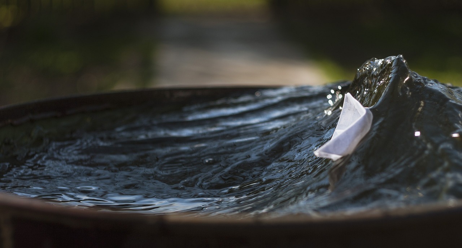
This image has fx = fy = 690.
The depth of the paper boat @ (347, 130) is 82.5cm.
